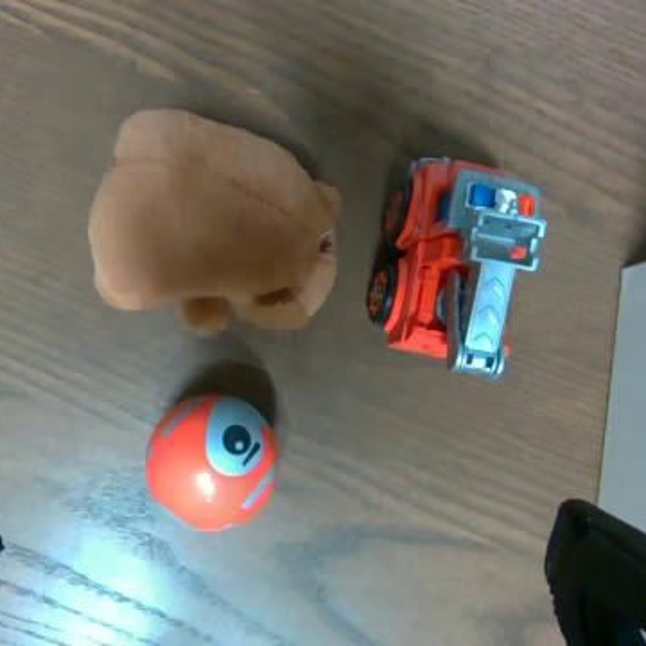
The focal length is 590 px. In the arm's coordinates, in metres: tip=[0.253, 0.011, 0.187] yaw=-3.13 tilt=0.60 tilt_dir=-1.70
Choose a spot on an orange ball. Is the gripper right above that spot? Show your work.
Orange ball: pixel (210, 463)
Where the gripper would land: (227, 453)
Offset right in the image ~ -0.006 m
Offset up in the image ~ -0.004 m
Image right, in the arm's axes = (cos(yaw), sin(yaw)) = (cos(-3.13), sin(-3.13)) = (-1.000, -0.012)
Image up, in the arm's axes = (-sin(yaw), cos(yaw)) = (0.012, -1.000)
Move = offset right * image right + offset up * image up = -0.006 * (-1.000, -0.012) + (-0.004) * (0.012, -1.000) = (0.006, 0.004) m
Goal = tip + move = (0.253, 0.011) + (0.006, 0.004) = (0.259, 0.015) m
Distance to move = sqrt(0.006**2 + 0.004**2) = 0.007 m
Lined up (within 0.02 m)? 0.007 < 0.02, so yes
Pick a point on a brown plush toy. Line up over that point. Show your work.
Brown plush toy: pixel (214, 214)
Where the gripper would land: (227, 453)
Offset right in the image ~ -0.007 m
Offset up in the image ~ 0.088 m
Image right, in the arm's axes = (cos(yaw), sin(yaw)) = (cos(-3.13), sin(-3.13)) = (-1.000, -0.012)
Image up, in the arm's axes = (-sin(yaw), cos(yaw)) = (0.012, -1.000)
Move = offset right * image right + offset up * image up = -0.007 * (-1.000, -0.012) + 0.088 * (0.012, -1.000) = (0.008, -0.088) m
Goal = tip + move = (0.253, 0.011) + (0.008, -0.088) = (0.261, -0.077) m
Distance to move = sqrt(0.008**2 + (-0.088)**2) = 0.088 m
Lined up before the move (within 0.02 m)? 0.088 >= 0.02, so no
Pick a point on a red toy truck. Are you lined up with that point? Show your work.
Red toy truck: pixel (462, 232)
Where the gripper would land: (227, 453)
Offset right in the image ~ 0.094 m
Offset up in the image ~ 0.090 m
Image right, in the arm's axes = (cos(yaw), sin(yaw)) = (cos(-3.13), sin(-3.13)) = (-1.000, -0.012)
Image up, in the arm's axes = (-sin(yaw), cos(yaw)) = (0.012, -1.000)
Move = offset right * image right + offset up * image up = 0.094 * (-1.000, -0.012) + 0.090 * (0.012, -1.000) = (-0.093, -0.091) m
Goal = tip + move = (0.253, 0.011) + (-0.093, -0.091) = (0.160, -0.080) m
Distance to move = sqrt((-0.093)**2 + (-0.091)**2) = 0.130 m
Lined up (within 0.02 m)? 0.130 >= 0.02, so no
